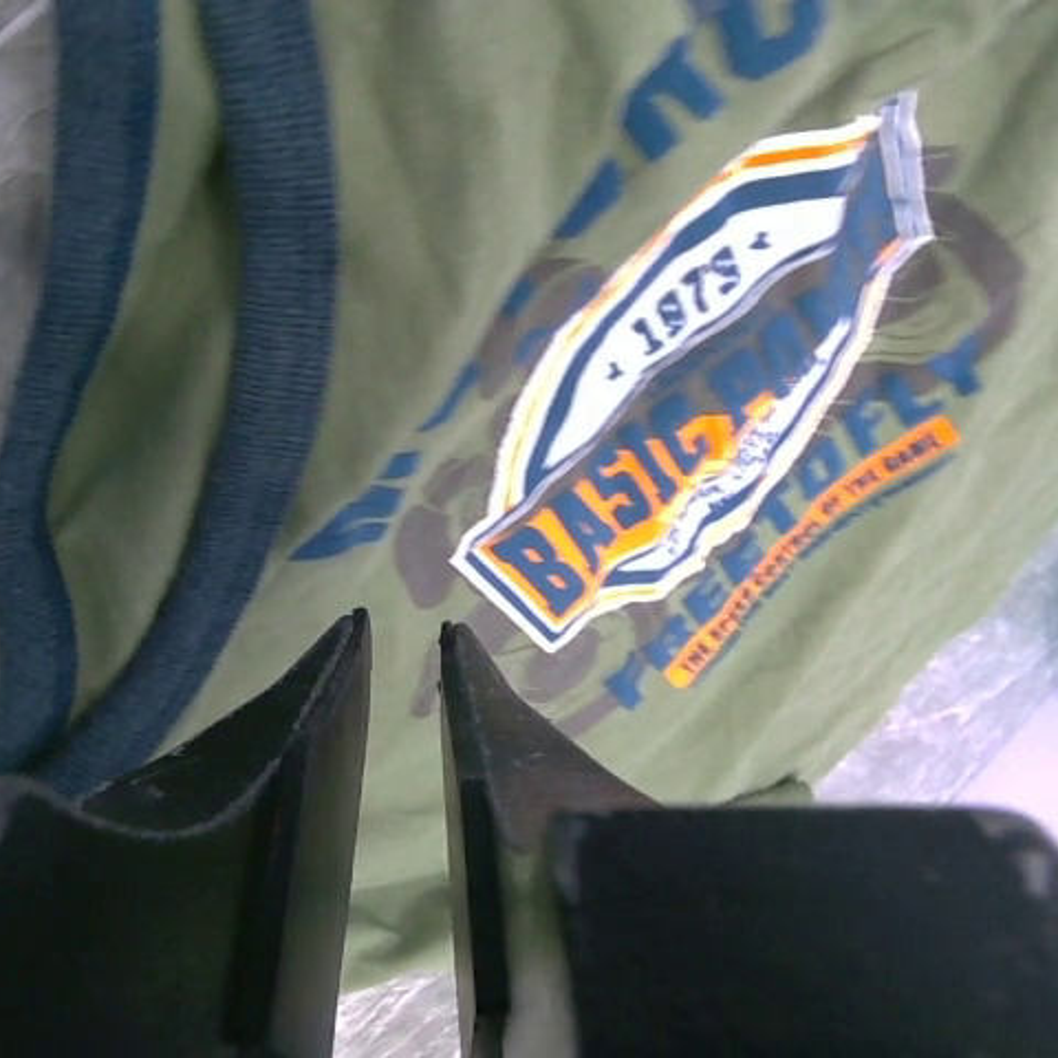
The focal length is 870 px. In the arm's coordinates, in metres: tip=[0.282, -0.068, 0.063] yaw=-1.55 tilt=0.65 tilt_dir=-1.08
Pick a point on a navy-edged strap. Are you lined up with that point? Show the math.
Navy-edged strap: pixel (267, 65)
Where the gripper would land if it went straight down: (312, 541)
Gap right in the picture: about 0.001 m
Gap up in the picture: about 0.085 m
Picture right, in the arm's axes = (cos(yaw), sin(yaw)) = (cos(-1.55), sin(-1.55)) = (0.021, -1.000)
Picture up, in the arm's axes = (-sin(yaw), cos(yaw)) = (1.000, 0.021)
Move = gap right * picture right + gap up * picture up = 0.001 * (0.021, -1.000) + 0.085 * (1.000, 0.021) = (0.085, 0.001) m
Target = tip + move = (0.282, -0.068) + (0.085, 0.001) = (0.367, -0.067) m
Length of the move = sqrt(0.085^2 + 0.001^2) = 0.085 m
Lined up (within 0.02 m)? 0.085 >= 0.02, so no
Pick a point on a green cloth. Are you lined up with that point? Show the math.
Green cloth: pixel (986, 358)
Where the gripper would land if it went straight down: (312, 541)
Gap right in the picture: about 0.248 m
Gap up in the picture: about -0.014 m, ignoring height (the point only appears above the landing spot because of the viewpoint)
Picture right, in the arm's axes = (cos(yaw), sin(yaw)) = (cos(-1.55), sin(-1.55)) = (0.021, -1.000)
Picture up, in the arm's axes = (-sin(yaw), cos(yaw)) = (1.000, 0.021)
Move = gap right * picture right + gap up * picture up = 0.248 * (0.021, -1.000) + (-0.014) * (1.000, 0.021) = (-0.009, -0.248) m
Target = tip + move = (0.282, -0.068) + (-0.009, -0.248) = (0.273, -0.316) m
Length of the move = sqrt((-0.009)^2 + (-0.248)^2) = 0.248 m
Lined up (within 0.02 m)? 0.248 >= 0.02, so no
